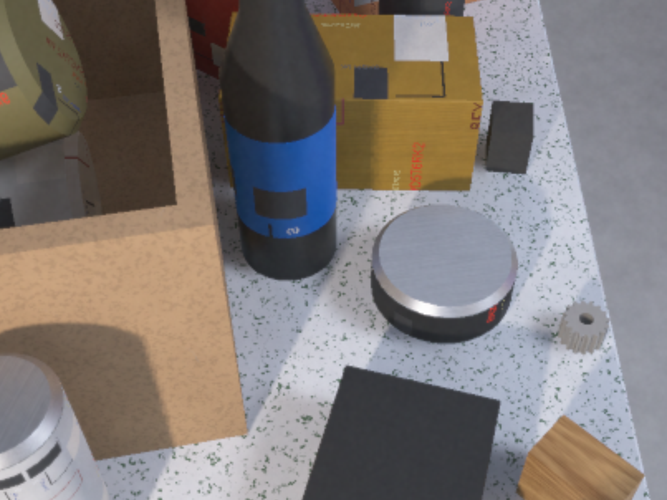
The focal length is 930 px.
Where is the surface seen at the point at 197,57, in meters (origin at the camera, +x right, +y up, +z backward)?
(-0.099, 0.142, -0.689)

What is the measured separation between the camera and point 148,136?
0.65 m

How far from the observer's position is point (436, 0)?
616mm

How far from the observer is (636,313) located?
1.50 meters

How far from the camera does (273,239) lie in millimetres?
542

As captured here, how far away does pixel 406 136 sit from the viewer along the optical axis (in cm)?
58.1

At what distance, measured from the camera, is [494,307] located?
0.52 meters

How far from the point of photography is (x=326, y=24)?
60.7 centimetres

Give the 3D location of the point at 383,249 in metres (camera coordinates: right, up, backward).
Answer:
(0.029, 0.001, -0.541)

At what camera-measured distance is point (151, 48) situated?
0.65m

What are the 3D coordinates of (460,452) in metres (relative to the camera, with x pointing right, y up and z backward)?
(0.062, -0.098, -0.450)

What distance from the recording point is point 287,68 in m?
0.46
